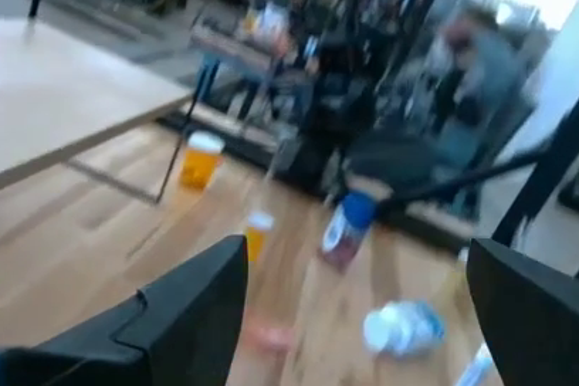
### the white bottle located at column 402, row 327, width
57 mm

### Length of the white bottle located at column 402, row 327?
90 mm

